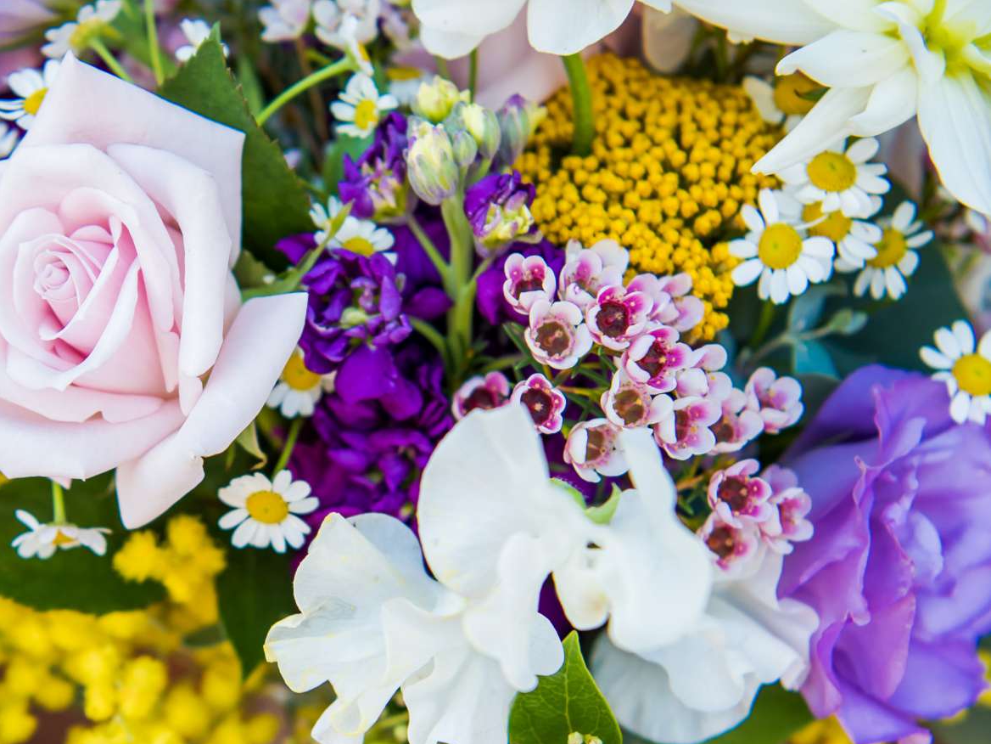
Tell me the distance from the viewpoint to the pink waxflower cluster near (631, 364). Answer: 0.377 meters
